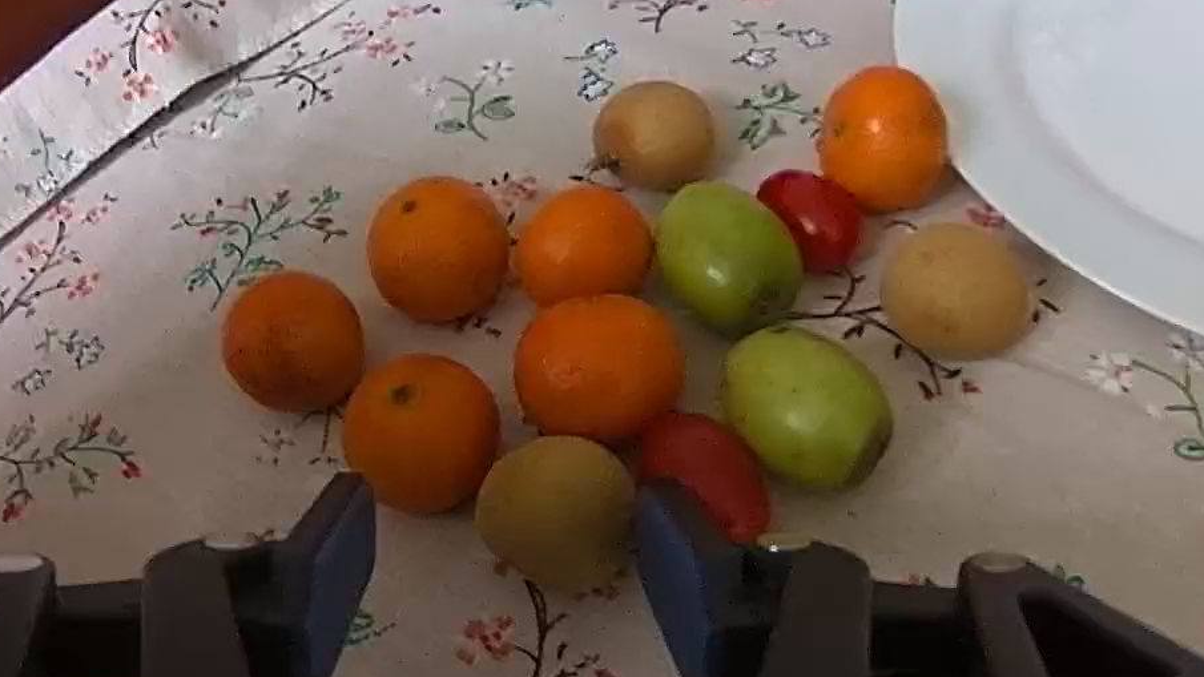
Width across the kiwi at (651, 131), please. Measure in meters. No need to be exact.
0.03 meters
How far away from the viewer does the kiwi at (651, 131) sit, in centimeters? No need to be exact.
23 centimeters
